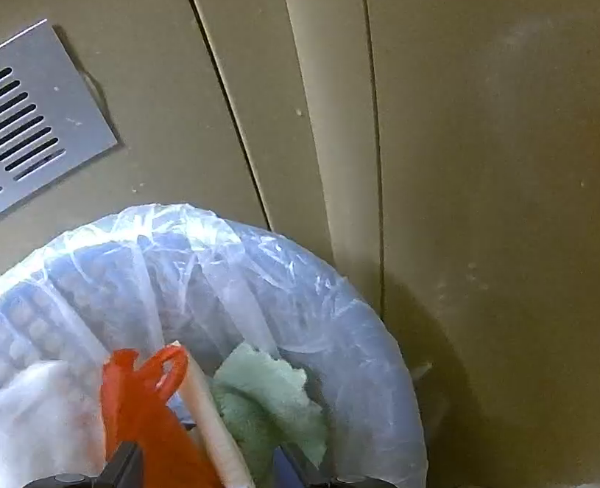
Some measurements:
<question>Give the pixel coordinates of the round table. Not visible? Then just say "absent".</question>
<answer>absent</answer>
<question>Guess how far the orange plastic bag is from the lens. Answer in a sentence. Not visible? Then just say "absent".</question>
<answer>Its depth is about 241 mm.</answer>
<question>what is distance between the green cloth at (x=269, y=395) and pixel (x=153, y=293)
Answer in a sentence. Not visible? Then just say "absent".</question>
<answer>The distance is about 81 mm.</answer>
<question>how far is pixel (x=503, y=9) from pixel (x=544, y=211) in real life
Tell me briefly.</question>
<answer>Roughly 61 mm.</answer>
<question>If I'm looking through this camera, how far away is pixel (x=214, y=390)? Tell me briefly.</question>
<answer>291 mm or so.</answer>
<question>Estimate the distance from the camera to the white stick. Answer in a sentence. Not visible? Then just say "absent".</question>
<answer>Its depth is about 261 mm.</answer>
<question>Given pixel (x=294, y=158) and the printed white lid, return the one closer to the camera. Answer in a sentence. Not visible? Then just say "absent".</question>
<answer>absent</answer>
